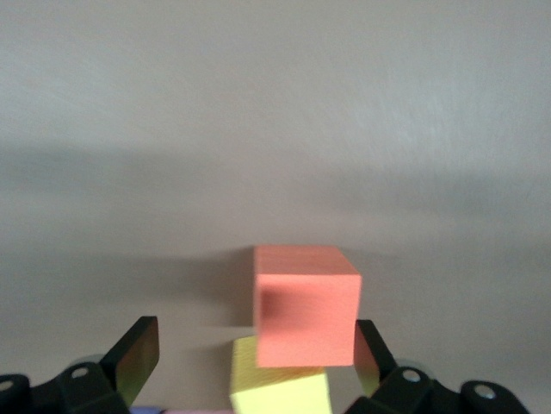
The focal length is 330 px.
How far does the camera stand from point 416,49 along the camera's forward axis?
22.6 centimetres

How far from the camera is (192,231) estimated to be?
0.785ft

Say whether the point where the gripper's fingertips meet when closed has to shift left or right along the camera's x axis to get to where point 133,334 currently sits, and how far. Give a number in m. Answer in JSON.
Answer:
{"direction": "left", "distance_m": 0.047}

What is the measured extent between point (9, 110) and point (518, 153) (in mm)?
356

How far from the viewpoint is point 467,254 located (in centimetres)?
26.0

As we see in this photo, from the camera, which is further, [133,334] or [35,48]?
[35,48]

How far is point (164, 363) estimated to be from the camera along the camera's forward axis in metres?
0.259

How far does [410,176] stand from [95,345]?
26.8 cm

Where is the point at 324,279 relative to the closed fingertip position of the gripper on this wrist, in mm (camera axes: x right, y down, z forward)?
(36, -24, 22)

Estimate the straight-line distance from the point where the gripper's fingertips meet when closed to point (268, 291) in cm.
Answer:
2.9

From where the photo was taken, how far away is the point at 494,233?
25.8 centimetres

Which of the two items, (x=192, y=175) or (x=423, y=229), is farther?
(x=423, y=229)

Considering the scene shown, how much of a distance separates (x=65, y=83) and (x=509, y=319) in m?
0.378

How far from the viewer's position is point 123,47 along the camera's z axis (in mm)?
212

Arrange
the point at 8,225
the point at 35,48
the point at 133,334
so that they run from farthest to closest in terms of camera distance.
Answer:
the point at 8,225 → the point at 35,48 → the point at 133,334

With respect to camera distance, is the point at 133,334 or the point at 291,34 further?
the point at 291,34

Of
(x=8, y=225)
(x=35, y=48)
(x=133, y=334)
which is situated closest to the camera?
(x=133, y=334)

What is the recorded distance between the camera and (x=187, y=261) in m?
0.243

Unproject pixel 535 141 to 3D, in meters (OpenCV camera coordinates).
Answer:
(0.191, -0.051, 0.245)

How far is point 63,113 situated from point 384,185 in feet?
0.738

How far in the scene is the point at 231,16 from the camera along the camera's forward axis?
0.213 m

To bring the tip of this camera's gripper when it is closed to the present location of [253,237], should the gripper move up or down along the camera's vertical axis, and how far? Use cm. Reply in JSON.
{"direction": "up", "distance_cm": 4.3}

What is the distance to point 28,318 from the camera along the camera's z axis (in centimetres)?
24.4

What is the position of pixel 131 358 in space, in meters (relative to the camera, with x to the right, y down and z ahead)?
(-0.055, 0.055, 0.124)

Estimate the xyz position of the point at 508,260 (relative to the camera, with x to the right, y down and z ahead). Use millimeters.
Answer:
(184, 39, 264)

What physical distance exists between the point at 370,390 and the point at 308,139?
0.162 m

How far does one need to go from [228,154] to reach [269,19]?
0.300 ft
